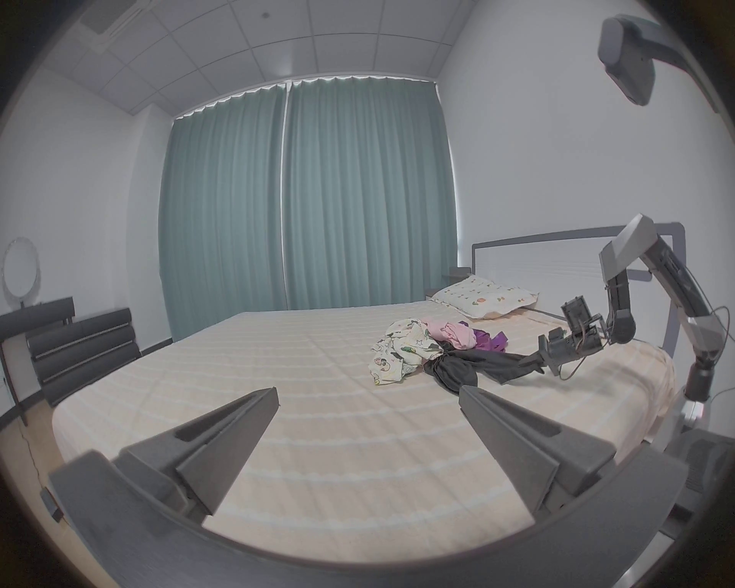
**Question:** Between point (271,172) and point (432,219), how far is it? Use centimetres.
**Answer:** It's about 164.6 centimetres.

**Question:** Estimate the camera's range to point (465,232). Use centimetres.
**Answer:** I'd estimate 169.4 centimetres.

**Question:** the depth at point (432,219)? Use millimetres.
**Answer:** Around 1835 millimetres.

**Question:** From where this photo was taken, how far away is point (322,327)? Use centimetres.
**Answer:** Around 102.4 centimetres.

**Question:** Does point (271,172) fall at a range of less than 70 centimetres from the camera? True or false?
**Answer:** False

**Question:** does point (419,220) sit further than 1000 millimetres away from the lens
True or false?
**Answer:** True

